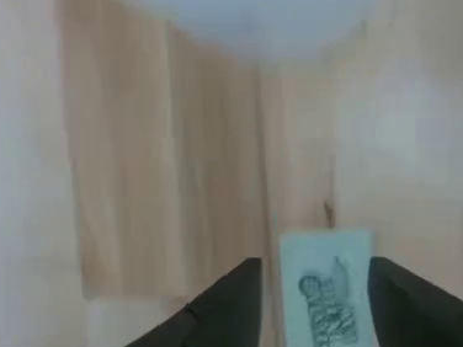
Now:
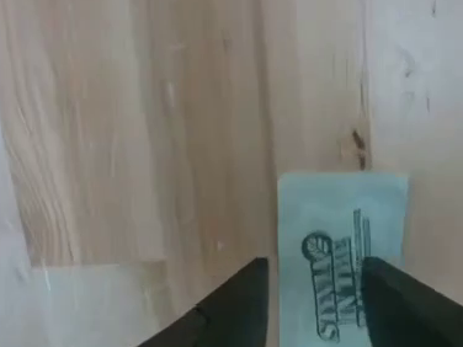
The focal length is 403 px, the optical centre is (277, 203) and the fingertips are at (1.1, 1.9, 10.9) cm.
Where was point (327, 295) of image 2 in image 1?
[319, 321]
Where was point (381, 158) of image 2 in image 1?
[349, 220]
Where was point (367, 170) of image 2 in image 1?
[337, 228]
